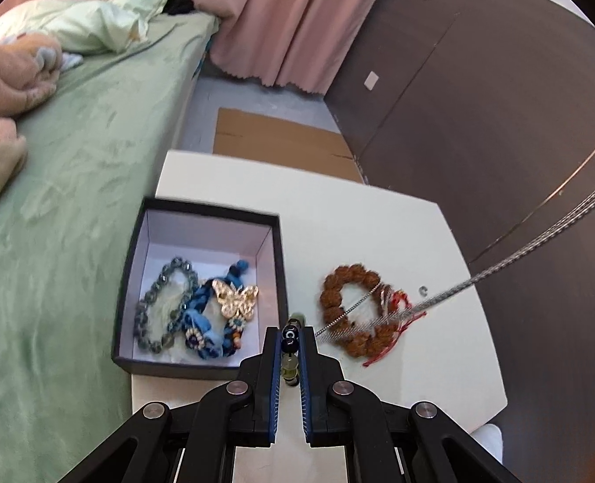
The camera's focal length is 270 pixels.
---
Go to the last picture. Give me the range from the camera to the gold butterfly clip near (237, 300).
Approx. 20.6 cm
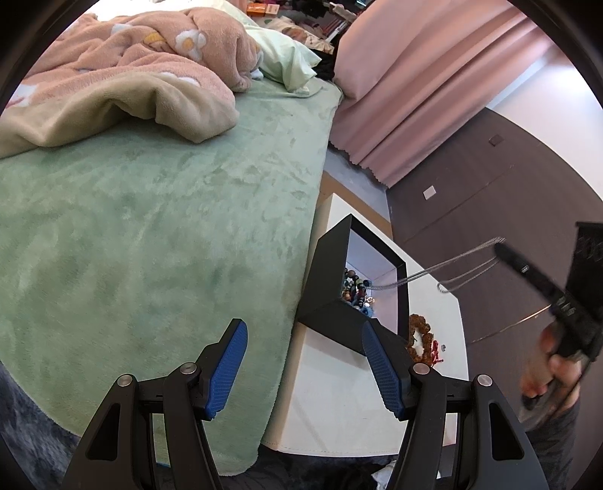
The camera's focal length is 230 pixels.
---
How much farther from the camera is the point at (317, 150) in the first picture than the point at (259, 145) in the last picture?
91.8 cm
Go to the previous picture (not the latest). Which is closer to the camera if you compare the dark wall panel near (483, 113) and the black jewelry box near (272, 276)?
The black jewelry box
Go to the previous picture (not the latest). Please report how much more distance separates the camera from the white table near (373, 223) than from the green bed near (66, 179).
Approx. 13.6 cm
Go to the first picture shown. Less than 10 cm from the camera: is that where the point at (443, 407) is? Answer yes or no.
No
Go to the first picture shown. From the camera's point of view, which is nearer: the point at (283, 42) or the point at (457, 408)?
The point at (457, 408)
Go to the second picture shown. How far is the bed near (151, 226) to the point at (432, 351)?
Approx. 41.4 cm
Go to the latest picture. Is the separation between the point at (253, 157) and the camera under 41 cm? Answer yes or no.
Yes
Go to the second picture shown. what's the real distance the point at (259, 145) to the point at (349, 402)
Approx. 36.5 cm
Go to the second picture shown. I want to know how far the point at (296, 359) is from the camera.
Approx. 19.8 cm
